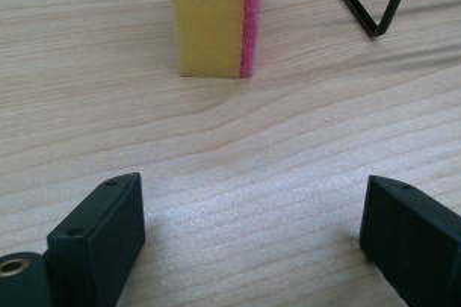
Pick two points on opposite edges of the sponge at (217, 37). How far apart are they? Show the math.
Real size ≈ 3.0 cm
Edge pixels: (177, 37), (256, 37)
Size in the image = 256 - 177 = 79 px
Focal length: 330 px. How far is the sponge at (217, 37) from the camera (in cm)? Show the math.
Distance = focal length × real size / size in the image = 330 × 3.0 / 79 = 12.5 cm
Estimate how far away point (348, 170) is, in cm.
11.9
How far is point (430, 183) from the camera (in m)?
0.117
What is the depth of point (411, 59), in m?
0.147
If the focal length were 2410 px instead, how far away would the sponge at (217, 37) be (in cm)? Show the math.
Distance = focal length × real size / size in the image = 2410 × 3.0 / 79 = 91.5 cm
